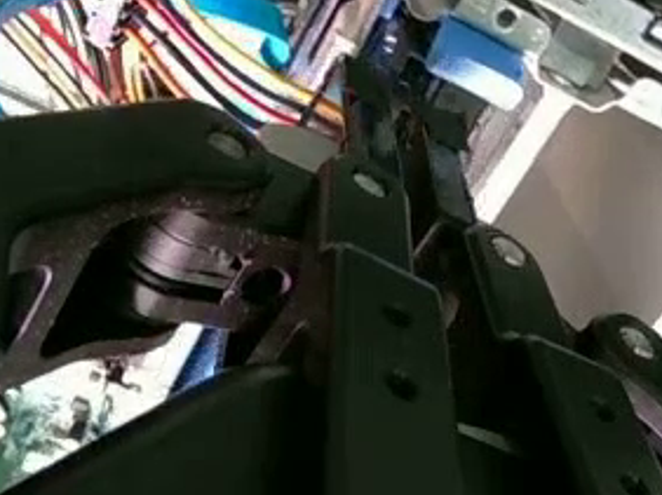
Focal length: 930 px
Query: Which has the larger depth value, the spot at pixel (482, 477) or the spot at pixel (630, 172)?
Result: The spot at pixel (630, 172) lies farther out.
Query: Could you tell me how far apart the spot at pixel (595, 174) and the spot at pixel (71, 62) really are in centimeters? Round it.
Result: About 16 cm apart.
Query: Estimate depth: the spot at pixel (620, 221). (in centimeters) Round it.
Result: Depth: 25 cm.
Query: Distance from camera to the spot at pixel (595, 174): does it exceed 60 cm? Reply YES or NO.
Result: NO
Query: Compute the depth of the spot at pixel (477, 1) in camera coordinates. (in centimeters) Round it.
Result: Its depth is about 16 cm.
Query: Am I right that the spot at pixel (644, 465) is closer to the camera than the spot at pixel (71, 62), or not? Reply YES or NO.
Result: YES
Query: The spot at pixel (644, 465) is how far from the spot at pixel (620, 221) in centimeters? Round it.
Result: Roughly 17 cm.
